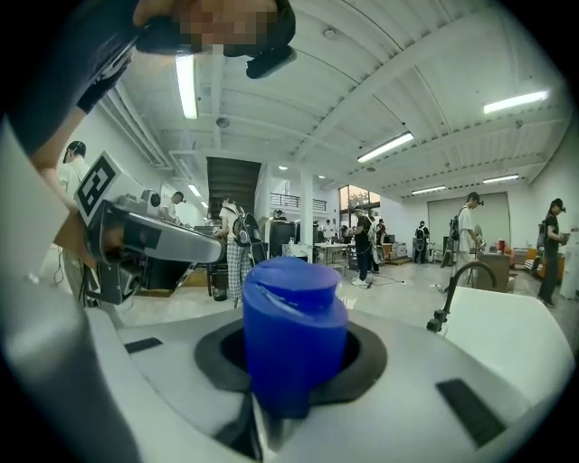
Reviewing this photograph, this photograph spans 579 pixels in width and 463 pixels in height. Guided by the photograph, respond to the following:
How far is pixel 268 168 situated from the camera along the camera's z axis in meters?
3.154

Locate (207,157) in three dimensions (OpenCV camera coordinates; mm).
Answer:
(-1904, -1763, 2601)

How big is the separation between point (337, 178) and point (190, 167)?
4.096 metres

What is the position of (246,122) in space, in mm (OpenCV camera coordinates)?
(-781, -1973, 1942)

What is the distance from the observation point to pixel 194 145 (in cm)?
223.0

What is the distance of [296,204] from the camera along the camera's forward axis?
18.997ft

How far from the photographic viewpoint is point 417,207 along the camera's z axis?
440.3 centimetres

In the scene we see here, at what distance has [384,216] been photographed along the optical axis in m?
5.789

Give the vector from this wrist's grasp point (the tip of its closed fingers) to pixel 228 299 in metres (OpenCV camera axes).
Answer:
(-0.969, 0.958, 1.806)

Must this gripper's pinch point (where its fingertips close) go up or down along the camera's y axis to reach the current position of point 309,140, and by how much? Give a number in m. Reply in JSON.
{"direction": "up", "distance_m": 1.907}

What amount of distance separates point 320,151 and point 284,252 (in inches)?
97.79

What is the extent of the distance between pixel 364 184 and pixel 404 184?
1.640 m

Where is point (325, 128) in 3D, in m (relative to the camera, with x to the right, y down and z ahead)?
(0.571, -1.783, 1.927)

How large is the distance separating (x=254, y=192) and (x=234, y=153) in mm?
1514

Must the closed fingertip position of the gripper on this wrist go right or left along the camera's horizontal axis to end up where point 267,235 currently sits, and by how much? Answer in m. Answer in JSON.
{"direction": "left", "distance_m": 0.533}

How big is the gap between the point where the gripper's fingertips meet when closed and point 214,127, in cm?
282.2

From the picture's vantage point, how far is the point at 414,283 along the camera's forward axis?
2337mm

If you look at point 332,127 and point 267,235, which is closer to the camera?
point 332,127

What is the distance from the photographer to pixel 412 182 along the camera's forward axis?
3.682m

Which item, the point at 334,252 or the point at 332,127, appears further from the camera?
the point at 334,252

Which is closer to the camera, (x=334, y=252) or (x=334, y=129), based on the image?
(x=334, y=129)

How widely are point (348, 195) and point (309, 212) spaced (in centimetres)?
291.7

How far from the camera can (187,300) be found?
169.1 cm

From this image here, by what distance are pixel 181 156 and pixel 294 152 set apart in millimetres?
2584

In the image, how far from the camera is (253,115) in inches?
70.92

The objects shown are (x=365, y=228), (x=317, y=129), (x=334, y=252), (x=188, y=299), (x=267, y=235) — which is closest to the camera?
(x=188, y=299)

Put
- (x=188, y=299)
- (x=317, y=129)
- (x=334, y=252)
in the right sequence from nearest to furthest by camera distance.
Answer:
(x=188, y=299) < (x=317, y=129) < (x=334, y=252)
